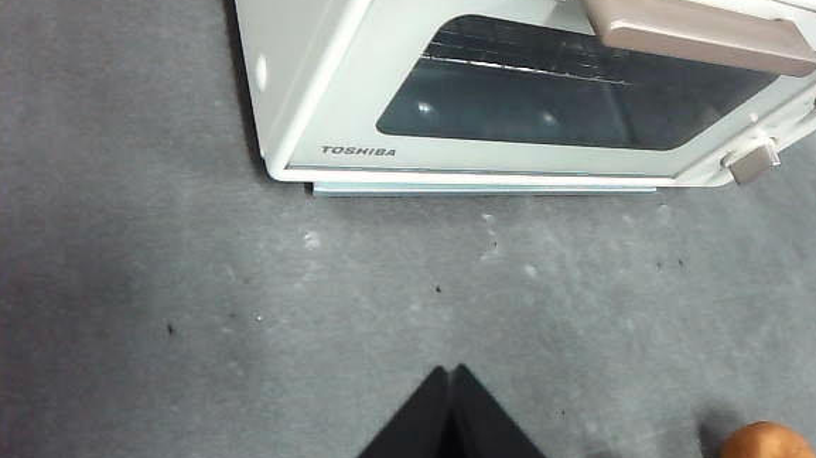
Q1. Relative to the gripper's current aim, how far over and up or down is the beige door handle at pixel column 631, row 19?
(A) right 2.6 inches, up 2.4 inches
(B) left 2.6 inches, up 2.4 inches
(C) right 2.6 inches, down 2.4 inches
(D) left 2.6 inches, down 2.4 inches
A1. (A) right 2.6 inches, up 2.4 inches

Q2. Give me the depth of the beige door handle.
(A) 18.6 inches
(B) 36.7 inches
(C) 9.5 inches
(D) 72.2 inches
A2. (C) 9.5 inches

